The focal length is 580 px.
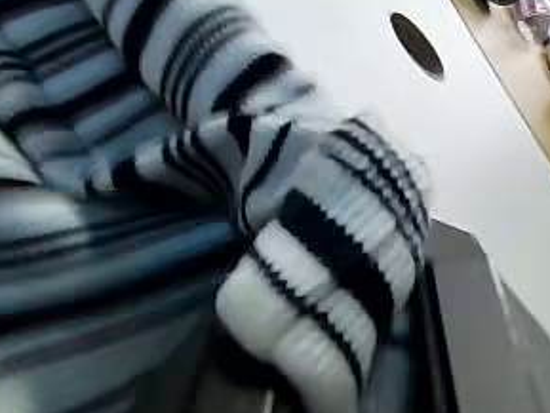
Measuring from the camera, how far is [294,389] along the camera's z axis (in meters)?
0.061

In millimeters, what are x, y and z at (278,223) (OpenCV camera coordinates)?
(1, 2, 66)

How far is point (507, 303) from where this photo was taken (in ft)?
0.212

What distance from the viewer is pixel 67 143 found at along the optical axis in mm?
114

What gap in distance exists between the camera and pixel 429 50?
35.2 centimetres

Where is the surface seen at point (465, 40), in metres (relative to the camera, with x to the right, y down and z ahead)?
(0.142, -0.125, 0.416)

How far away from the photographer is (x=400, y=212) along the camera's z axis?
6.6 cm

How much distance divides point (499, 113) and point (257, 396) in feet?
1.199

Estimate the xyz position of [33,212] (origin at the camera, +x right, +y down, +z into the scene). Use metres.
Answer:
(-0.038, 0.001, 0.102)

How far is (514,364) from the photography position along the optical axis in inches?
2.30

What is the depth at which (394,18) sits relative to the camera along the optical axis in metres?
0.337

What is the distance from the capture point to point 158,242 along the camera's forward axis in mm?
109

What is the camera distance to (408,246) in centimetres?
6.6
